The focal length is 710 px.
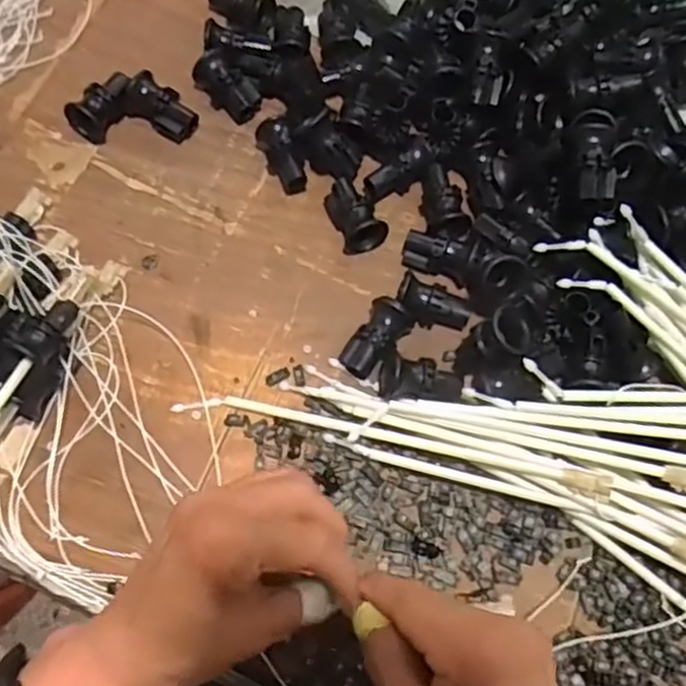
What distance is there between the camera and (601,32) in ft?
1.628

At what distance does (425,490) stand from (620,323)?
0.492ft

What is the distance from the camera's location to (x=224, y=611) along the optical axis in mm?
286

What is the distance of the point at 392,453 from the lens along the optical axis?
16.35 inches

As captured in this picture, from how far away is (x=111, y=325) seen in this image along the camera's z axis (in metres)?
0.436

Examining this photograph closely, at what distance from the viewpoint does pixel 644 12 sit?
48.3cm

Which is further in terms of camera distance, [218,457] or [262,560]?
[218,457]

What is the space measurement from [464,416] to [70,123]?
1.072ft

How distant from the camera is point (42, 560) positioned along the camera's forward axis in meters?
0.384

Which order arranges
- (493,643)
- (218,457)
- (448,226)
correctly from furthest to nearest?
(448,226), (218,457), (493,643)

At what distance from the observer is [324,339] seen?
441mm

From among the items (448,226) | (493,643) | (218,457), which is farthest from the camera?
(448,226)

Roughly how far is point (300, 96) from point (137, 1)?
166 millimetres

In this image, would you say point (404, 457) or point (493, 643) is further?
point (404, 457)

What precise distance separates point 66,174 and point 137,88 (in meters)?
0.075

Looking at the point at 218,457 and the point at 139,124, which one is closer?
the point at 218,457

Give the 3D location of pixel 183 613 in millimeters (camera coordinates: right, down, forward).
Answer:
(-63, 107, 279)

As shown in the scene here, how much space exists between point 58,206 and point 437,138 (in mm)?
254

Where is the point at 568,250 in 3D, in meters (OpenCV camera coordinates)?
(0.135, -0.055, 0.422)

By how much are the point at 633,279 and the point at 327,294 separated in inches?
7.33

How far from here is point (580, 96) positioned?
1.475ft

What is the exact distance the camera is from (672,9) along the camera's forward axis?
48.0cm

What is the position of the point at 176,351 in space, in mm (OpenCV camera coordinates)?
(-103, 5, 436)
